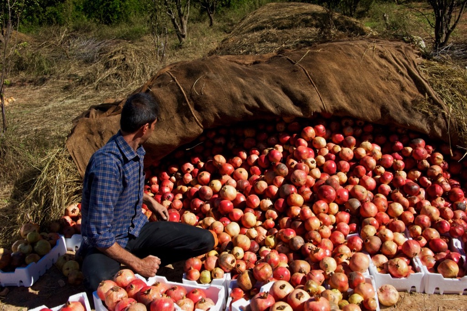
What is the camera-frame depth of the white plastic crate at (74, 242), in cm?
389.6
